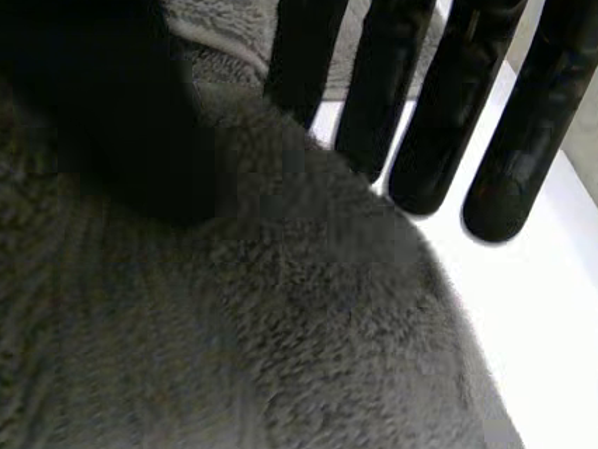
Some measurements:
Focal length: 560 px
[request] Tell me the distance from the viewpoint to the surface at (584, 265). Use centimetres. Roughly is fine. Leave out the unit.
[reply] 39
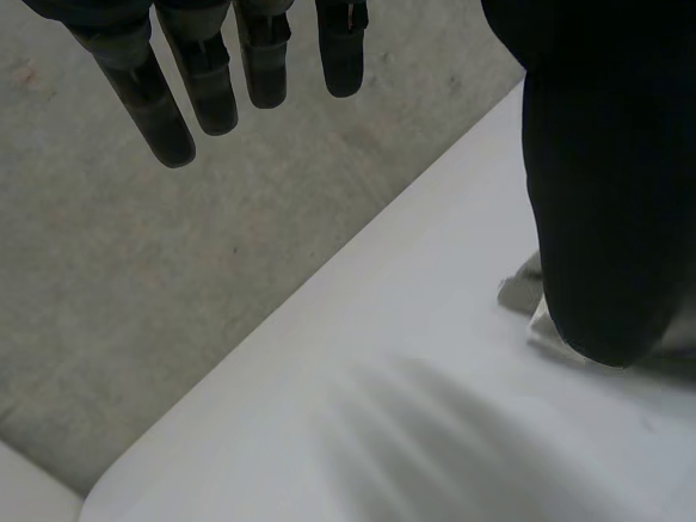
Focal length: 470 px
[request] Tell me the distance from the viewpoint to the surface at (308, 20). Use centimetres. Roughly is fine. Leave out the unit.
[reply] 64
